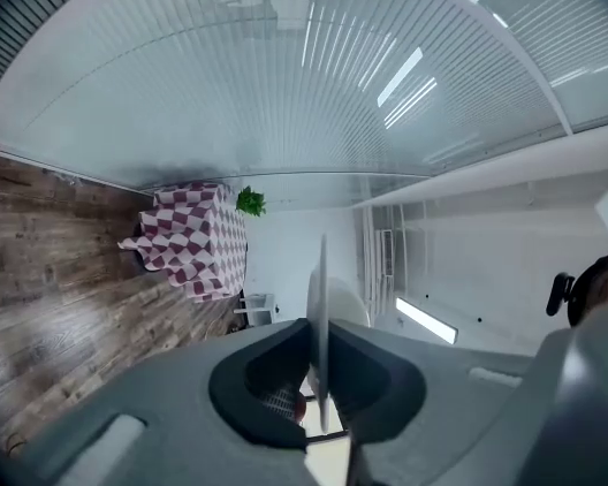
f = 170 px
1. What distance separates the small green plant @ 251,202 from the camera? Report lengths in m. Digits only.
1.06
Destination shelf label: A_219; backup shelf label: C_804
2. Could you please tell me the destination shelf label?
A_219
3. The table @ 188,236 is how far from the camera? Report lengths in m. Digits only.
0.83
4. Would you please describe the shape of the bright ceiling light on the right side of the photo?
The bright ceiling light is a long, narrow rectangle.
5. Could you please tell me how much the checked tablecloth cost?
I'm sorry, but the price of the tablecloth can't be told from the photo.
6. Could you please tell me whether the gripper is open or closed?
Nearly closed, on a thin object
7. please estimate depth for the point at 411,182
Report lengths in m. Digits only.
1.53
